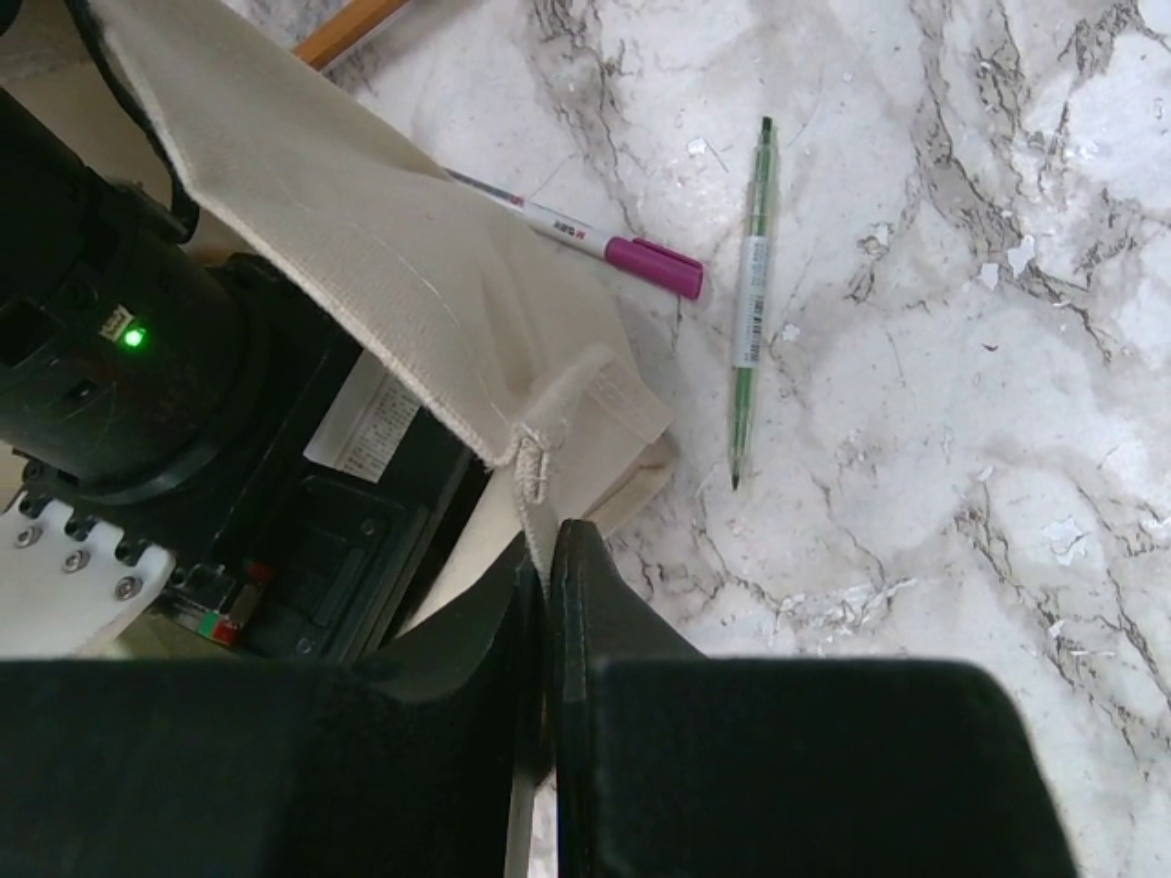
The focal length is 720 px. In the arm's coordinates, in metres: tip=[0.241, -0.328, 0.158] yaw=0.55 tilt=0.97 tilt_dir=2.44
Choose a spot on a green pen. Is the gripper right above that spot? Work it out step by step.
Green pen: pixel (762, 196)
Spot straight below the gripper: (728, 503)
Gap right in the picture ≈ 0.018 m
Gap up in the picture ≈ 0.113 m
Picture right, in the arm's axes = (cos(yaw), sin(yaw)) = (cos(0.55), sin(0.55)) = (0.853, 0.523)
Picture up, in the arm's axes = (-sin(yaw), cos(yaw)) = (-0.523, 0.853)
Move = gap right · picture right + gap up · picture up = 0.018 · (0.853, 0.523) + 0.113 · (-0.523, 0.853) = (-0.044, 0.106) m
Goal = tip + move = (0.241, -0.328) + (-0.044, 0.106) = (0.197, -0.222) m
Distance to move = √((-0.044)² + 0.106²) = 0.115 m
Lined up (within 0.02 m)? 0.115 ≥ 0.02, so no
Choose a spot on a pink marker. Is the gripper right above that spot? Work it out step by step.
Pink marker: pixel (668, 269)
Spot straight below the gripper: (728, 503)
Gap right in the picture ≈ -0.019 m
Gap up in the picture ≈ 0.090 m
Picture right, in the arm's axes = (cos(yaw), sin(yaw)) = (cos(0.55), sin(0.55)) = (0.853, 0.523)
Picture up, in the arm's axes = (-sin(yaw), cos(yaw)) = (-0.523, 0.853)
Move = gap right · picture right + gap up · picture up = -0.019 · (0.853, 0.523) + 0.090 · (-0.523, 0.853) = (-0.063, 0.067) m
Goal = tip + move = (0.241, -0.328) + (-0.063, 0.067) = (0.178, -0.261) m
Distance to move = √((-0.063)² + 0.067²) = 0.092 m
Lined up (within 0.02 m)? 0.092 ≥ 0.02, so no
